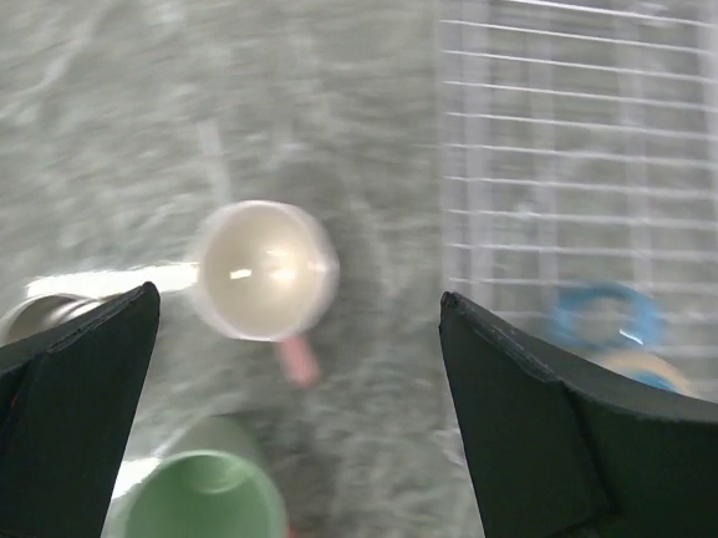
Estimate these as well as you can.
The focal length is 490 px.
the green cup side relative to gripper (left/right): left
